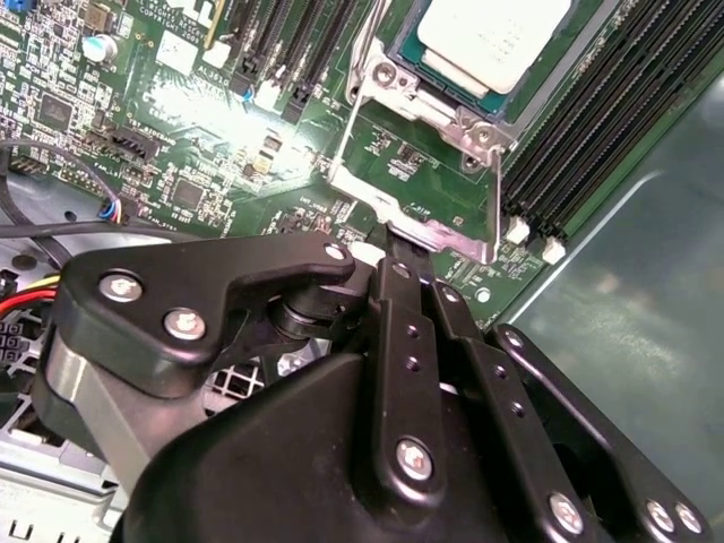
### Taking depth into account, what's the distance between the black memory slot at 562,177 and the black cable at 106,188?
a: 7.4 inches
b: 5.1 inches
a

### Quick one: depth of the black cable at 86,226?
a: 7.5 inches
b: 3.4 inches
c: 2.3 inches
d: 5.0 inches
a

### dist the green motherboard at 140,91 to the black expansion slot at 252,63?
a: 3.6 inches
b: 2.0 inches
b

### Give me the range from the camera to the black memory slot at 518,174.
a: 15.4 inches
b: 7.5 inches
b

